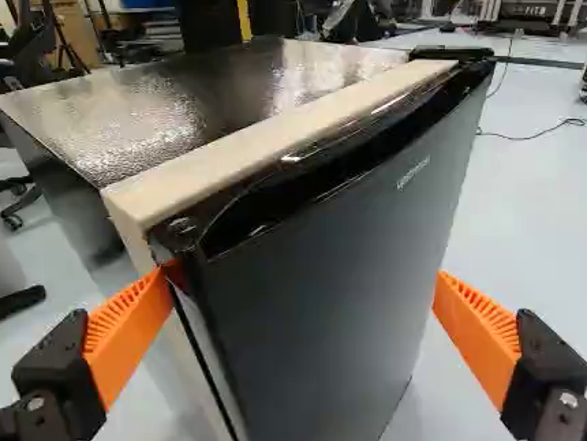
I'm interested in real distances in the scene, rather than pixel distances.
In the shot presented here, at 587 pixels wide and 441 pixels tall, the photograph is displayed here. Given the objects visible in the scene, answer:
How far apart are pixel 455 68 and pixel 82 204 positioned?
1.394 ft

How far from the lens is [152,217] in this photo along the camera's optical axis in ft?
0.558

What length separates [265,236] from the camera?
187mm

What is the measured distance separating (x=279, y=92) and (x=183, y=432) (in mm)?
814

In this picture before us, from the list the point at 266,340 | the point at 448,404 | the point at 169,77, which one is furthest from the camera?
the point at 448,404

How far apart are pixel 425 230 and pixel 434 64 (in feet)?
0.681

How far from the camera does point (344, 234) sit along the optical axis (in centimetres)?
25.5

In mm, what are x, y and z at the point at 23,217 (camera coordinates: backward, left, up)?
(-1560, 1253, 13)

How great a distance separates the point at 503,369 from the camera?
4.67 inches

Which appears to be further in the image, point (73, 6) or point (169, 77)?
point (73, 6)

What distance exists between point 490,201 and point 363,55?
1.393 m

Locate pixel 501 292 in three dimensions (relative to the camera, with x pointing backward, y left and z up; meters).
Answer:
(-1.077, -0.706, -0.246)

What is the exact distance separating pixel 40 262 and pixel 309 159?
147.5cm

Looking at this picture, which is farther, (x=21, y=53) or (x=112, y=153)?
(x=21, y=53)

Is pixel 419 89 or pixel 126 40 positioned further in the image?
pixel 126 40

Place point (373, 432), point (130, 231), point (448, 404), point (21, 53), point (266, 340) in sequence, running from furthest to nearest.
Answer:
point (21, 53) > point (448, 404) > point (373, 432) > point (266, 340) > point (130, 231)

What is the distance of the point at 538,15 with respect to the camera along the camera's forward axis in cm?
481.9

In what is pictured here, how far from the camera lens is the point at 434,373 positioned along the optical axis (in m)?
0.852

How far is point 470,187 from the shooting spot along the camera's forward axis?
5.417 feet

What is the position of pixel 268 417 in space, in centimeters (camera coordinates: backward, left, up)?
(-28.1, 2.1, -16.5)

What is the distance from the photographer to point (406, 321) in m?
0.535

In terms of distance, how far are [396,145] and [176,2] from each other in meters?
4.082

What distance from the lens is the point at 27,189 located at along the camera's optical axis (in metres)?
1.754
